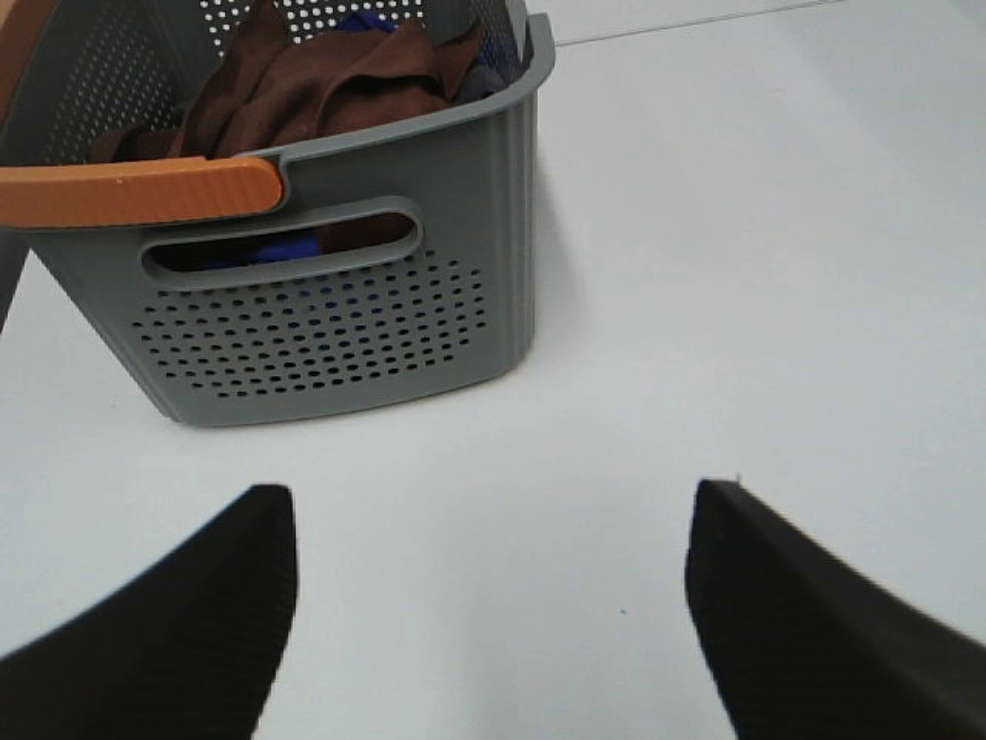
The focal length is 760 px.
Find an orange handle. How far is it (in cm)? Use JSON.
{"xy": [139, 188], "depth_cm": 29.0}
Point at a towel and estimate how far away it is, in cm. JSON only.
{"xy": [299, 85], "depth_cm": 41.1}
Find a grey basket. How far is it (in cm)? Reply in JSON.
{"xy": [339, 322], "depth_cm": 37.9}
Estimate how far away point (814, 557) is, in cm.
9.3
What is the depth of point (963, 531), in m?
0.374
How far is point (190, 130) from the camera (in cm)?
39.7
